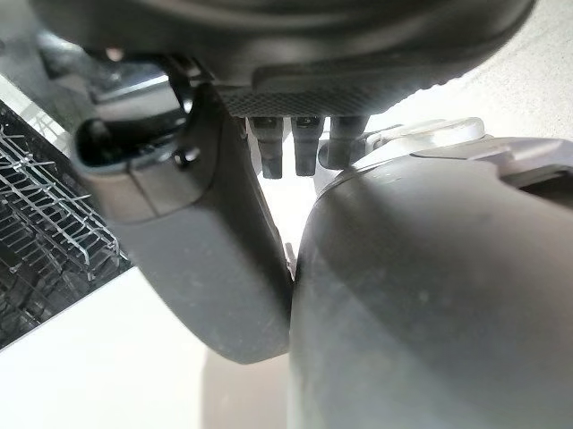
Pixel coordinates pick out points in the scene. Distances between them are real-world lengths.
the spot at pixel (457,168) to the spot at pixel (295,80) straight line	61mm
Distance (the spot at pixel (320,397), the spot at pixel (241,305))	27mm
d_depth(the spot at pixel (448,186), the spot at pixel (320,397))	21mm
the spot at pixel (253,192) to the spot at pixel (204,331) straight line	39mm
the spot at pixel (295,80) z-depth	59mm
